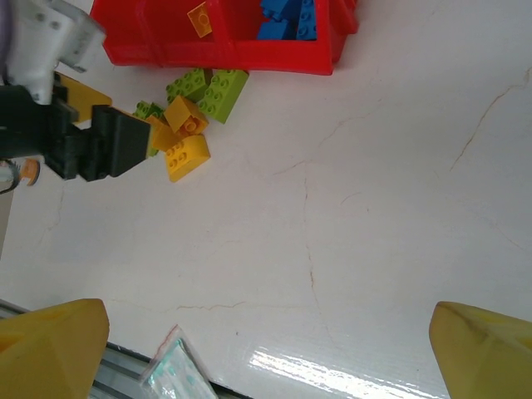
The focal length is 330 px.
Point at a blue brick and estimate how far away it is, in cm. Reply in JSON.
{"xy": [272, 31], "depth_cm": 32.3}
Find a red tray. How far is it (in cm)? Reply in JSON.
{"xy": [150, 32], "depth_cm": 38.4}
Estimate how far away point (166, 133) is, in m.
0.393
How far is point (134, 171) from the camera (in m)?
0.463
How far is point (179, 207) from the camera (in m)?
0.402
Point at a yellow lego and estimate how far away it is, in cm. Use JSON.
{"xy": [189, 153], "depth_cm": 38.1}
